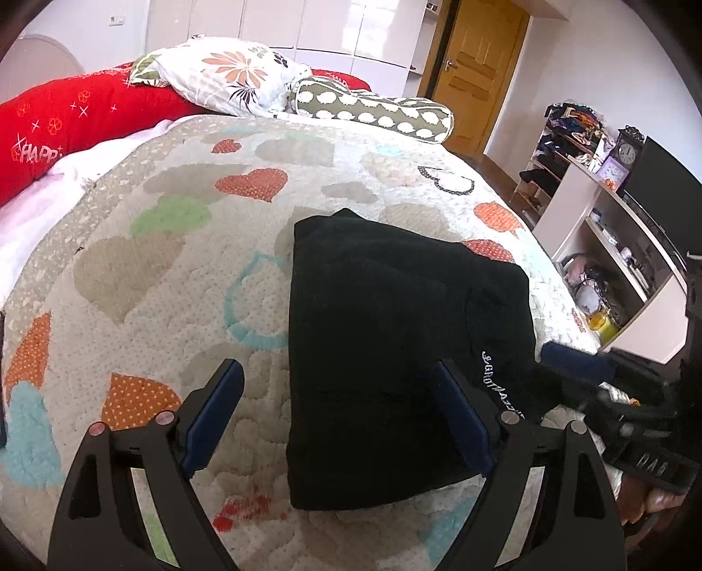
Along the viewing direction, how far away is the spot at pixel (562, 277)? 43.9 inches
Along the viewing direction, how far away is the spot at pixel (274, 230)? 9.8 inches
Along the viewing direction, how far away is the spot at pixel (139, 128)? 17.1 inches
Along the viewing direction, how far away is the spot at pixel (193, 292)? 7.3 inches
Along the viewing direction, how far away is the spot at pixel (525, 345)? 6.4 inches
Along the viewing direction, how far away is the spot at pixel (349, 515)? 4.2 inches
